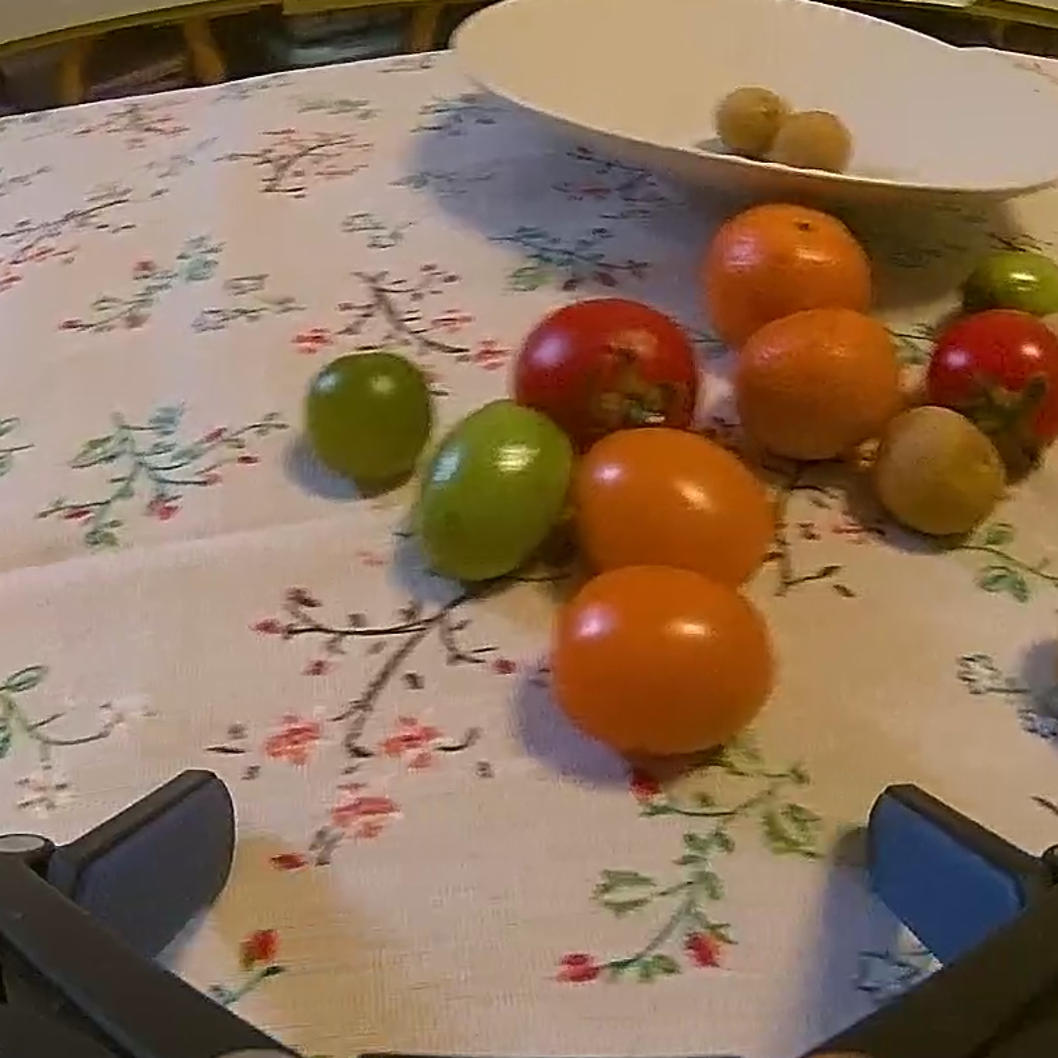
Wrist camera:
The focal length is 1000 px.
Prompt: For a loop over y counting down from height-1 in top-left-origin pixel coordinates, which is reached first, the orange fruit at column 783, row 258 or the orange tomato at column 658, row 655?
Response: the orange tomato

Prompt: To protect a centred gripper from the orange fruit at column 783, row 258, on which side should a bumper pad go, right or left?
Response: right

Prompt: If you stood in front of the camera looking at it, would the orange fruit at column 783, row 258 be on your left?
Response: yes

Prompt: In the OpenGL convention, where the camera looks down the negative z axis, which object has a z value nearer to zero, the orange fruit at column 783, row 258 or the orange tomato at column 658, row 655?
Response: the orange tomato

